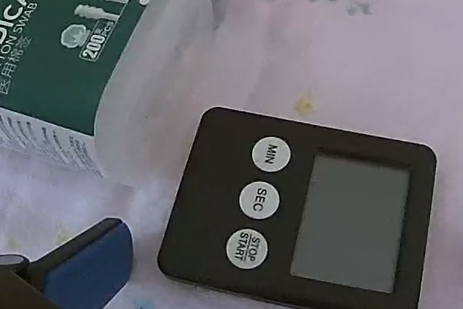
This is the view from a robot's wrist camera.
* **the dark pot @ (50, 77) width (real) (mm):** no dark pot in view
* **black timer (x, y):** (306, 211)
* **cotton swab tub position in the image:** (48, 48)
